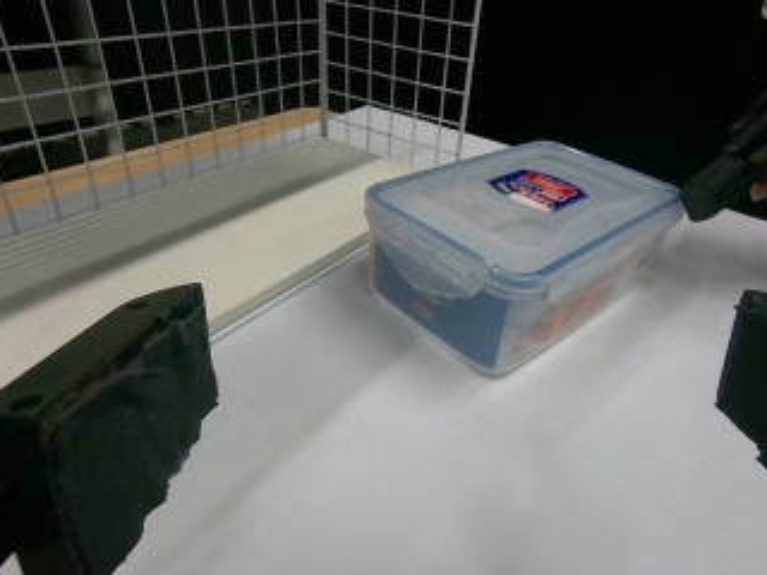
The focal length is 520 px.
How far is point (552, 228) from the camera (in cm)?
27.9
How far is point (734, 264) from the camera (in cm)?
40.4
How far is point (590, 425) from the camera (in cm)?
25.4
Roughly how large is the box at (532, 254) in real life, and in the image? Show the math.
True size ≈ 19.8 cm
Edge pixels: (377, 296), (683, 214)
Size in the image = √((683 − 377)² + (296 − 214)²) = 317 px
